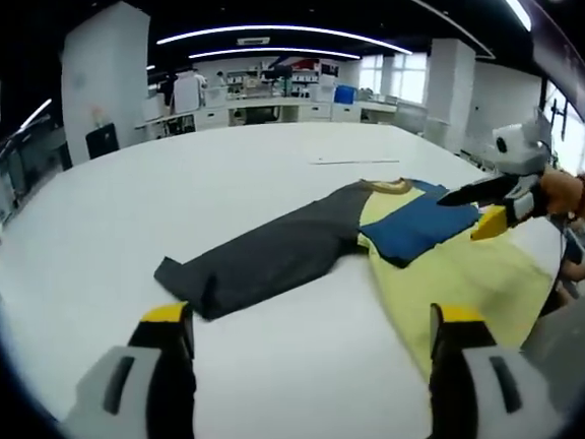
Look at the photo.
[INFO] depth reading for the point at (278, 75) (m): 4.87
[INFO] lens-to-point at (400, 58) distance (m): 4.18
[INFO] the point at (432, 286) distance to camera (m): 0.22
